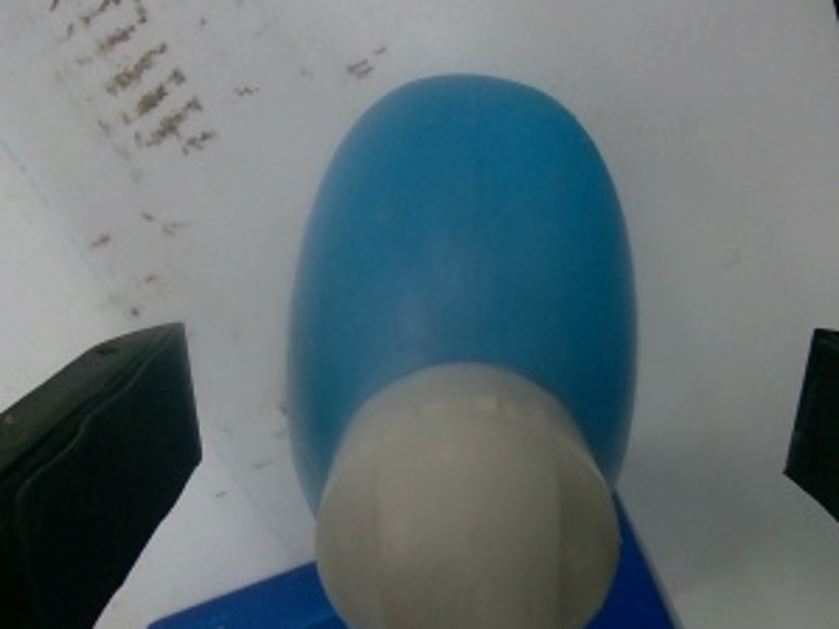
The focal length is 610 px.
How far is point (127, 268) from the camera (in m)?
0.249
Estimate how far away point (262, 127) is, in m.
0.231
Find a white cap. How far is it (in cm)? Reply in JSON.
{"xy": [467, 529], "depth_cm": 5.8}
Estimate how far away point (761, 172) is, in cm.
23.2
